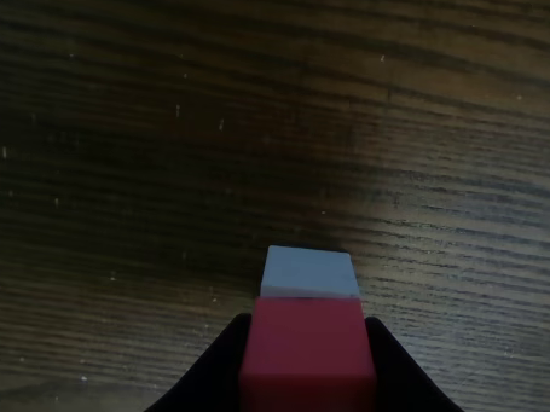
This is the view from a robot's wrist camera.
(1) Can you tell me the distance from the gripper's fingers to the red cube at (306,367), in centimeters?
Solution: 2.3 centimeters
